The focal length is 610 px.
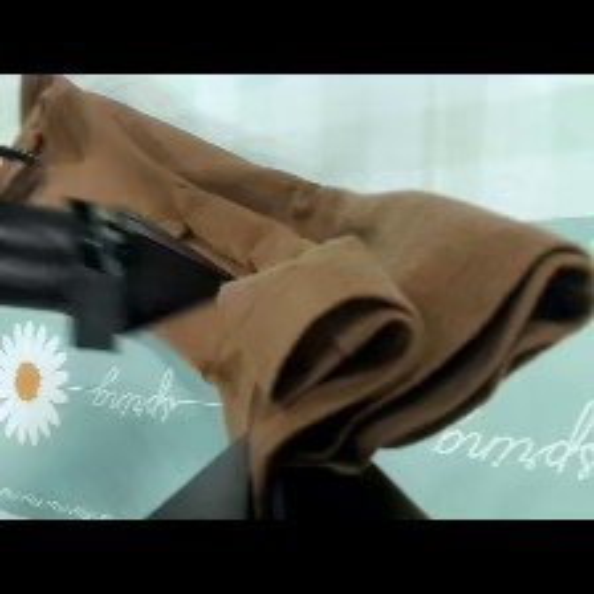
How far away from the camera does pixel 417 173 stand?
416 mm

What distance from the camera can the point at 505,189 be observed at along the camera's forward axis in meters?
0.386

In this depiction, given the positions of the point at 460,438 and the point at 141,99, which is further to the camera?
the point at 141,99

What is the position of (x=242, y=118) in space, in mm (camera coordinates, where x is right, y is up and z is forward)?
(-12, 171, 490)

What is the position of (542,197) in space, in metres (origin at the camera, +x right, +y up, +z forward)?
(0.175, 0.082, 0.375)

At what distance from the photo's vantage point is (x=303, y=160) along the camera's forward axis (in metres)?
0.459

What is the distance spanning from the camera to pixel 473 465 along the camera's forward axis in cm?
38.0

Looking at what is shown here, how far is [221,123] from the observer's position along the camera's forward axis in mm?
500

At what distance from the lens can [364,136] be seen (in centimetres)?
43.6

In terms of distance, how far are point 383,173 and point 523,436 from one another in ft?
0.651

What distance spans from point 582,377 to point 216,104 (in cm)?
34.4

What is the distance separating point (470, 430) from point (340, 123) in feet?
0.773

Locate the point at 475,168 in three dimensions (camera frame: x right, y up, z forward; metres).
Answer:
(0.142, 0.105, 0.396)

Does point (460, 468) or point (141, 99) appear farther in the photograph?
point (141, 99)

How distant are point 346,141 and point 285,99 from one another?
0.215 feet

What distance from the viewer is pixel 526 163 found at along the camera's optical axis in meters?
0.380

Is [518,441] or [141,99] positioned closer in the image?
[518,441]

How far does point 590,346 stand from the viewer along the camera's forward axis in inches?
13.80

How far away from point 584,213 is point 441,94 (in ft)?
0.403

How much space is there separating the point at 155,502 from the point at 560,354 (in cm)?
30.1

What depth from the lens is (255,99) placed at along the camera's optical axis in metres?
0.483
